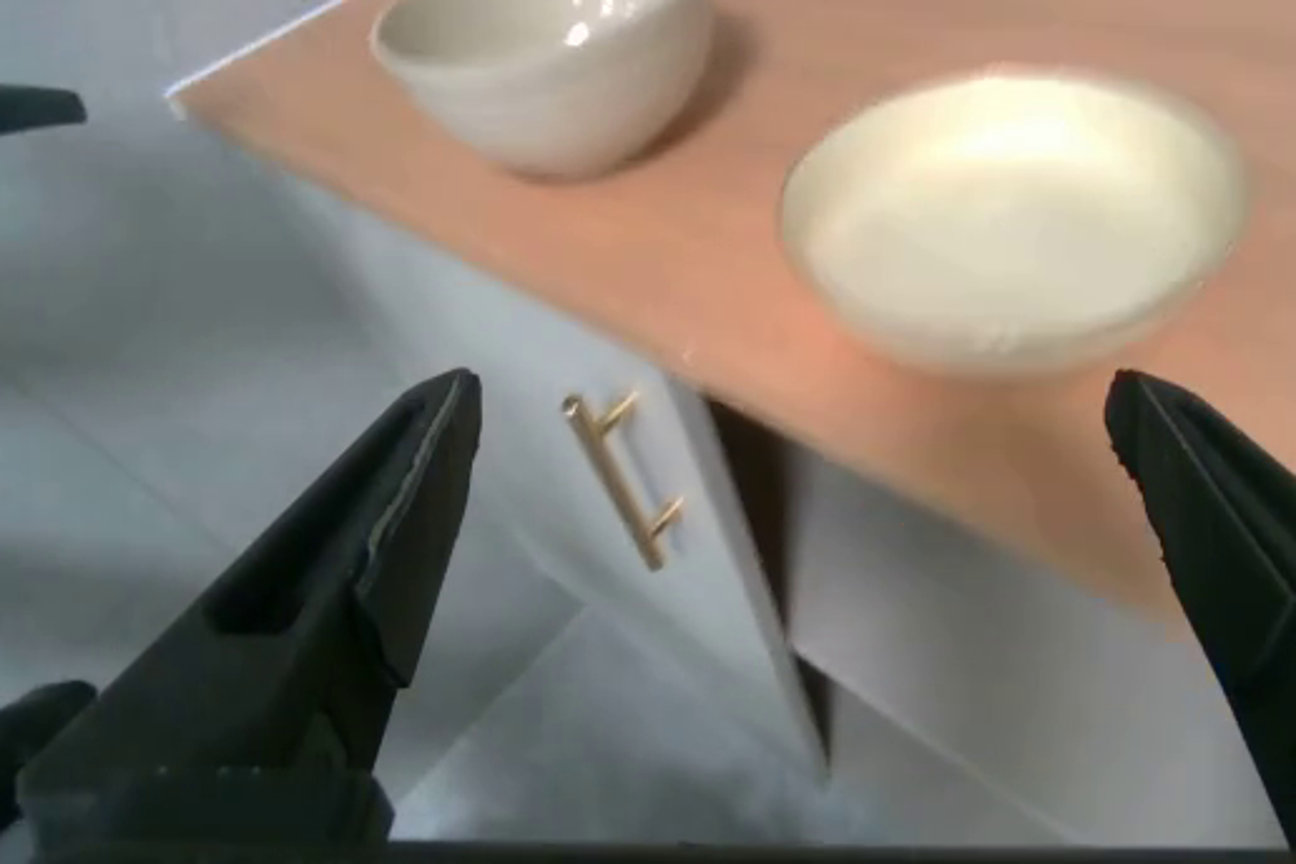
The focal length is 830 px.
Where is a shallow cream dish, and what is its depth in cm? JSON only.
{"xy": [1015, 214], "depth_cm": 30.6}
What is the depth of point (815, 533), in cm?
66.6
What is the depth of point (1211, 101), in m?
0.343
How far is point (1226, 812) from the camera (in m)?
0.494
